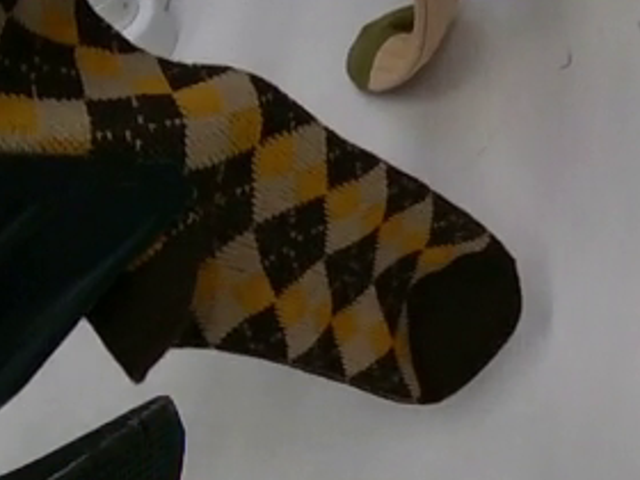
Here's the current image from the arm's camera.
Give the depth of the brown-and-yellow argyle sock seen at <302, 254> relative to the camera. (Unit: inches) No need to be exact.

11

The spot at <264, 19> — depth, in inches? No need to be exact.

22

In this image, which is closer: the spot at <40, 10> or the spot at <638, 216>?

spot at <40, 10>

What distance is the spot at <76, 190> from the camera at, in inches? No need to be exact.

9

closer to camera: the spot at <300, 60> or the spot at <245, 227>?

spot at <245, 227>

Where along the depth axis is the spot at <275, 163>, counting from the camera, in inches? No need to be exact.

10

How far do you reckon the brown-and-yellow argyle sock seen at <302, 254> is from the spot at <300, 60>, in inches? No need to be exact.

11

